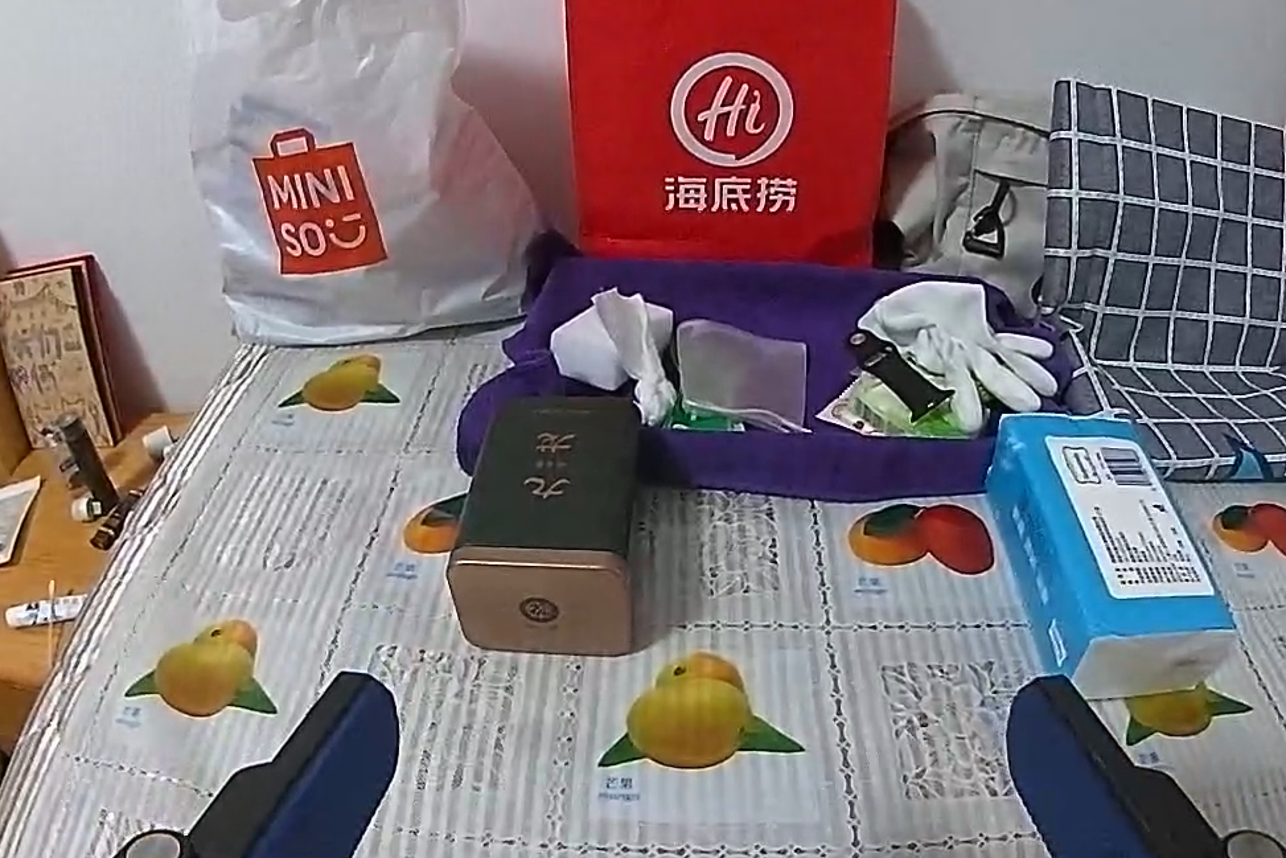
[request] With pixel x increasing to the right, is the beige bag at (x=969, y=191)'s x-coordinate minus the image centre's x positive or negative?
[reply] positive
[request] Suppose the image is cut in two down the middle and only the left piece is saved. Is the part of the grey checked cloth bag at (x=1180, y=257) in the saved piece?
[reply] no
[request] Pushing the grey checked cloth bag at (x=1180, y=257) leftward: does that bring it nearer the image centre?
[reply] yes
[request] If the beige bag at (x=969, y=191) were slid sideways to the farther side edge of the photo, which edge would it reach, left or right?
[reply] left
